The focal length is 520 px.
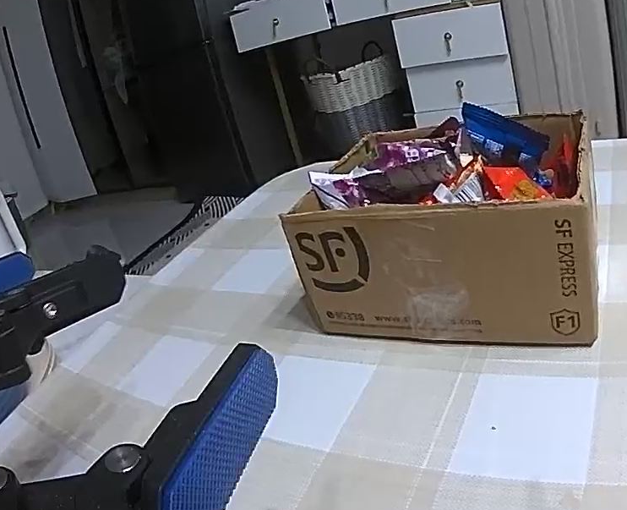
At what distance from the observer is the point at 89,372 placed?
0.518 metres

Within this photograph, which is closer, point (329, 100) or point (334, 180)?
point (334, 180)

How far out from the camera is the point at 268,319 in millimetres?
491

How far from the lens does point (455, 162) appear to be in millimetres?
363

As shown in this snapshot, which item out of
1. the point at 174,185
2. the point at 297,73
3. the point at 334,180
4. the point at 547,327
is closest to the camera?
the point at 547,327

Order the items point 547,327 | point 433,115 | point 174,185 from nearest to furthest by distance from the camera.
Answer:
1. point 547,327
2. point 433,115
3. point 174,185

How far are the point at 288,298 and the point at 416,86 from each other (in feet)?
4.651

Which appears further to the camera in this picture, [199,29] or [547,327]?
[199,29]

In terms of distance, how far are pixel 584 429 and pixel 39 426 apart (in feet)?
1.607

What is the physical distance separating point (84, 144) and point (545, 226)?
3.385 metres

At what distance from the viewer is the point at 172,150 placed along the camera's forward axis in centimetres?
264.6

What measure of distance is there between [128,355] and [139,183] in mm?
2704

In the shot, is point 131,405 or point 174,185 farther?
point 174,185

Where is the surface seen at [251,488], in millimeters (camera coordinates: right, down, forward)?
(-49, 152, 319)

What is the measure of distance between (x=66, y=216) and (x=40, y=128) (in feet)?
2.095

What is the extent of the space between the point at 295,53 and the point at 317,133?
379 mm

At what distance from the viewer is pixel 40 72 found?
118.30 inches

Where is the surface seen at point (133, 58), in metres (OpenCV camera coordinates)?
(-0.999, -0.974, 2.492)

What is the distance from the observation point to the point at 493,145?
35.6 cm

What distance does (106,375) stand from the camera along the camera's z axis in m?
0.503

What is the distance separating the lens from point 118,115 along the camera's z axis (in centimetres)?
281.7

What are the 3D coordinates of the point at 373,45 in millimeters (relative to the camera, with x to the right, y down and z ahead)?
(211, -837, 1964)

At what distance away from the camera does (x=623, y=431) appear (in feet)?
0.815
